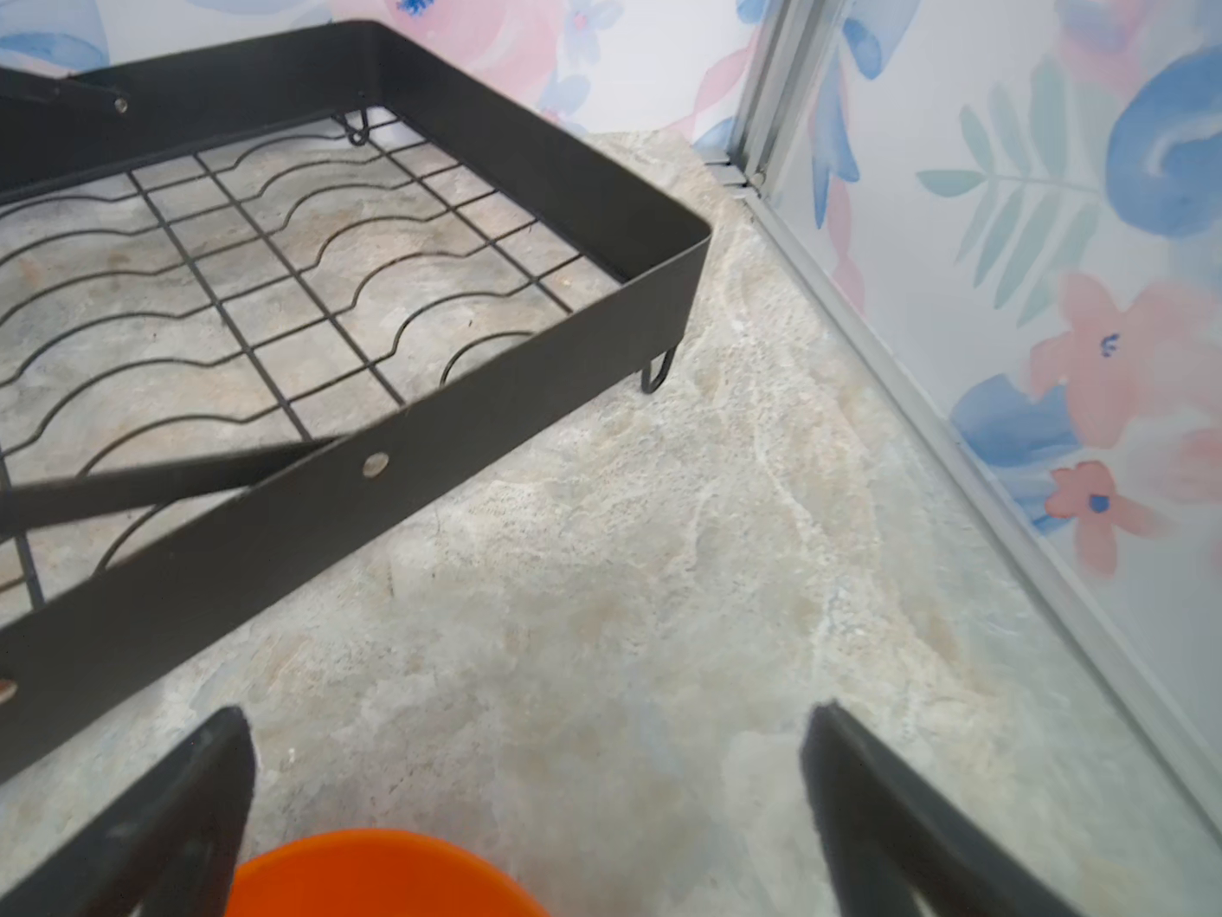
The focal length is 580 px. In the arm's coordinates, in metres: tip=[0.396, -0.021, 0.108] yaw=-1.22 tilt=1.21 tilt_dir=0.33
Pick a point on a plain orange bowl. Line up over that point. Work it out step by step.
Plain orange bowl: at (385, 877)
Spot straight below the gripper: (505, 845)
Error right in the picture ≈ -0.026 m
Error up in the picture ≈ -0.012 m
Picture right, in the arm's axes = (cos(yaw), sin(yaw)) = (cos(-1.22), sin(-1.22)) = (0.344, -0.939)
Picture up, in the arm's axes = (-sin(yaw), cos(yaw)) = (0.939, 0.344)
Move = error right * picture right + error up * picture up = -0.026 * (0.344, -0.939) + (-0.012) * (0.939, 0.344) = (-0.020, 0.020) m
Goal = tip + move = (0.396, -0.021) + (-0.020, 0.020) = (0.376, -0.001) m
Length of the move = sqrt((-0.020)^2 + 0.020^2) = 0.028 m
Lined up before the move (within 0.02 m)? 0.028 >= 0.02, so no
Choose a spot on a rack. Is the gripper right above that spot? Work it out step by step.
Rack: at (506, 418)
Spot straight below the gripper: (505, 845)
Error right in the picture ≈ -0.004 m
Error up in the picture ≈ 0.107 m
Picture right, in the arm's axes = (cos(yaw), sin(yaw)) = (cos(-1.22), sin(-1.22)) = (0.344, -0.939)
Picture up, in the arm's axes = (-sin(yaw), cos(yaw)) = (0.939, 0.344)
Move = error right * picture right + error up * picture up = -0.004 * (0.344, -0.939) + 0.107 * (0.939, 0.344) = (0.099, 0.041) m
Goal = tip + move = (0.396, -0.021) + (0.099, 0.041) = (0.495, 0.020) m
Length of the move = sqrt(0.099^2 + 0.041^2) = 0.107 m
Lined up (within 0.02 m)? 0.107 >= 0.02, so no
